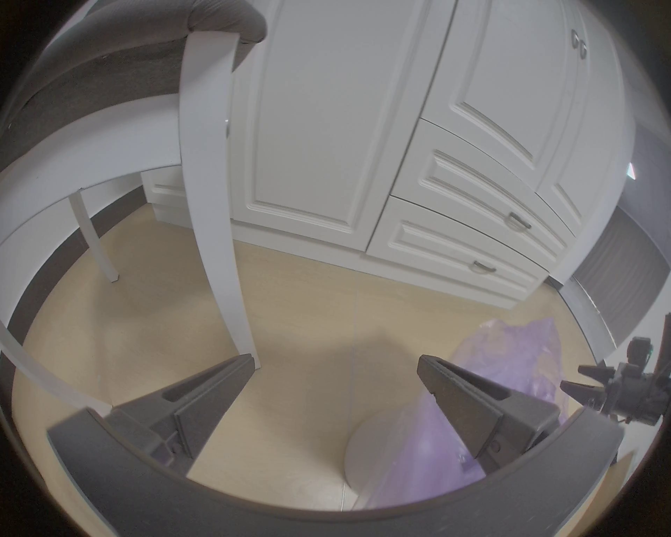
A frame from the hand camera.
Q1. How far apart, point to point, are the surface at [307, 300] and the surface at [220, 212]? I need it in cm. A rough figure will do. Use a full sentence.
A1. The surface at [307, 300] and the surface at [220, 212] are 37cm apart.

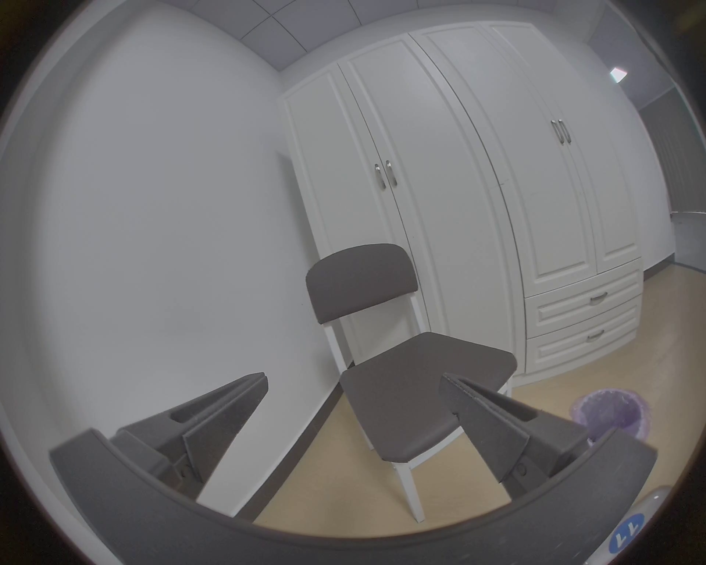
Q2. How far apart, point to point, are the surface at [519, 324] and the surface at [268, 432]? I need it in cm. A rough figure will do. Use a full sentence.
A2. The surface at [519, 324] and the surface at [268, 432] are 109cm apart.

